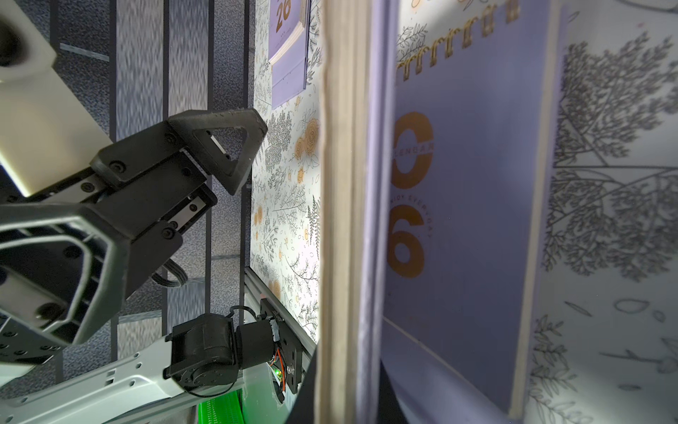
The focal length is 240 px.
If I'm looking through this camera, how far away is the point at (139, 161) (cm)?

Maybe 15.3 centimeters.

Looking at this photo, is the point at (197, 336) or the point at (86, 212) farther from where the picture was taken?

Probably the point at (197, 336).

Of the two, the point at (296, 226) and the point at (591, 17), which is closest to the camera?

Pretty sure it's the point at (591, 17).

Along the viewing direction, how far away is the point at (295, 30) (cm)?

That's 33.6 centimeters.

